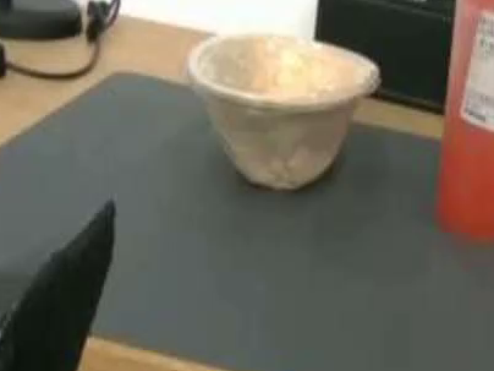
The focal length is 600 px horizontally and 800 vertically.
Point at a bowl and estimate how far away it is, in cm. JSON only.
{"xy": [276, 112], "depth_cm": 40.7}
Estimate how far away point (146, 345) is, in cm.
30.0
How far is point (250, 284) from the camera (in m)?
0.360
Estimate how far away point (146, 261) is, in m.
0.363
